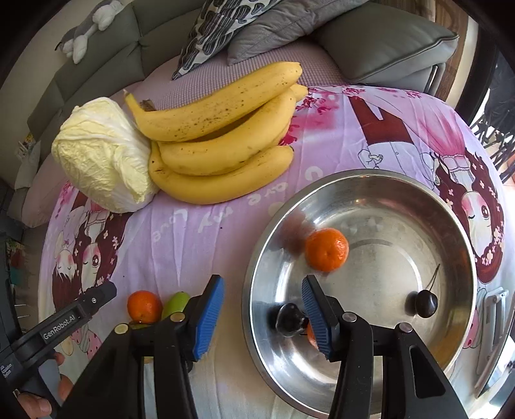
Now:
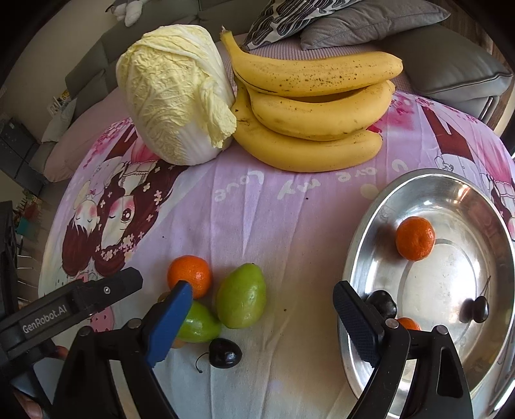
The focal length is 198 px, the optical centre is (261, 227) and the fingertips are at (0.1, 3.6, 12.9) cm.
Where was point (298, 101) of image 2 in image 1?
[197, 142]
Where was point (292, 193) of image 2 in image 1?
[209, 225]
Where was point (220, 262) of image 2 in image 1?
[164, 292]
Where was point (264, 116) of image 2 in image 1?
[170, 165]
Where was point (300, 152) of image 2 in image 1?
[209, 188]
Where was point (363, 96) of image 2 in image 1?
[258, 118]
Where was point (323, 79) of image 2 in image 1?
[211, 118]
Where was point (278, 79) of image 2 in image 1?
[172, 131]
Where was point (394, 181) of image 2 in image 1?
[294, 197]
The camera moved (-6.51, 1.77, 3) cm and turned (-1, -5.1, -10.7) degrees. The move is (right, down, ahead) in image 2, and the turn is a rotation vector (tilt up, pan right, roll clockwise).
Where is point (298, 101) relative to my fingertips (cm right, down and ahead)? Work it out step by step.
Same point in image 1: (197, 142)
Lens distortion: too large to triangulate
Estimated depth ~ 15.3 cm
Right of the camera ~ 3.5 cm
Down from the camera ~ -11.5 cm
From the fingertips = (right, down, depth) - fingertips = (3.5, -11.5, 15.3) - (0.1, 3.6, 12.9) = (3.4, -15.1, 2.4) cm
Between the fingers? no
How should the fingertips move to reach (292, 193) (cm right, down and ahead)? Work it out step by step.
Same point in image 1: (209, 225)
Lens distortion: small
With the camera's turn undone = (209, 225) rotated by (1, 5.1, 10.7) degrees = (229, 214)
Shift in x = 229 - 292 = -63 px
Pixels from centre = 229 - 261 = -32 px
Depth = (focal length * move right - pixels from centre * move ahead) / shift = (198 * (-6.51) - (-32) * 3) / (-63) = (-1288.98 - (-96)) / (-63) = -1192.98 / (-63) = 18.9 cm
Right of the camera = (x - centre x) * depth / focal length = (292 - 261) * 18.9 / 198 = 3.0 cm
Down from the camera = (y - centre y) * depth / focal length = (193 - 227) * 18.9 / 198 = -3.2 cm
From the fingertips = (right, down, depth) - fingertips = (3.0, -3.2, 18.9) - (0.1, 3.6, 12.9) = (2.9, -6.8, 6.0) cm
Between the fingers? no
